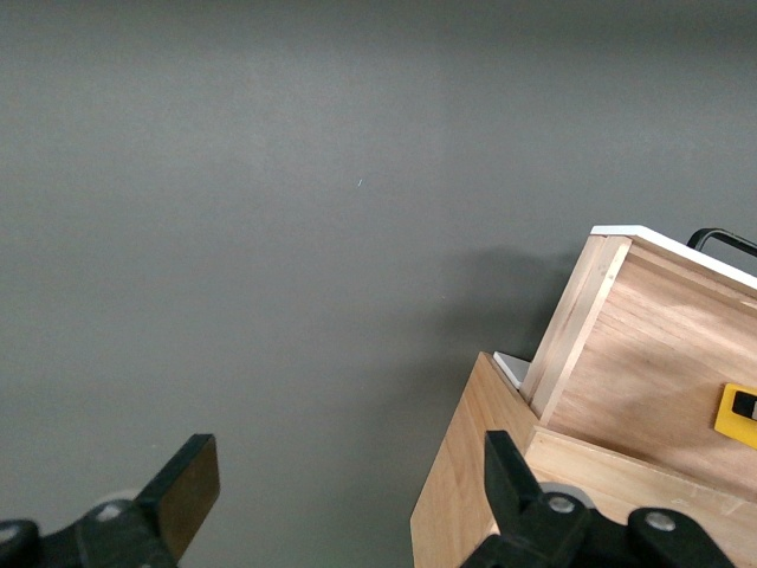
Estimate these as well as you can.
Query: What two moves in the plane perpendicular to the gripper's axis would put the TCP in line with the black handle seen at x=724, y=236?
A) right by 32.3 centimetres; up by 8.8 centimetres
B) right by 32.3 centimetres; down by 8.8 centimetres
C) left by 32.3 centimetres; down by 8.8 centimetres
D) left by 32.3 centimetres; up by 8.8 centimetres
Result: A
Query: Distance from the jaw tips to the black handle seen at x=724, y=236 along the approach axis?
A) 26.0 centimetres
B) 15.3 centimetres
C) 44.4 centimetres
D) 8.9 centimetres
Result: A
